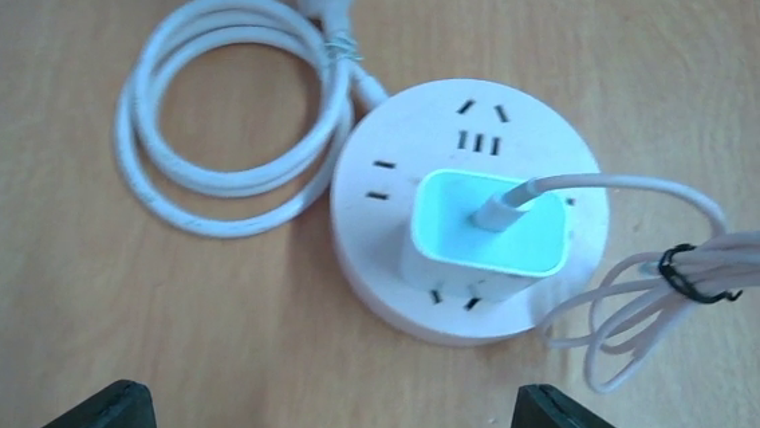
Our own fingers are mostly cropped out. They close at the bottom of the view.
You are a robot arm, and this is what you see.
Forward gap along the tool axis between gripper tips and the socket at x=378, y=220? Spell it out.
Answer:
Ten centimetres.
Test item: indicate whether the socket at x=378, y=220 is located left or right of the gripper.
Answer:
Right.
